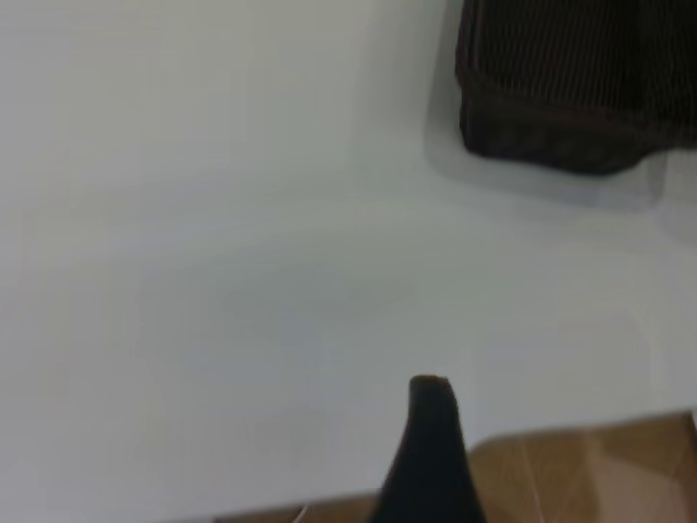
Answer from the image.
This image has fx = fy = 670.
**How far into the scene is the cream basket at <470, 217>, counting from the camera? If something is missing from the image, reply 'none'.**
none

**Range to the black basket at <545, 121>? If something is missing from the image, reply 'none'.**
approx. 48.5 cm

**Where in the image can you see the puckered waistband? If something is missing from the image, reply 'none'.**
none

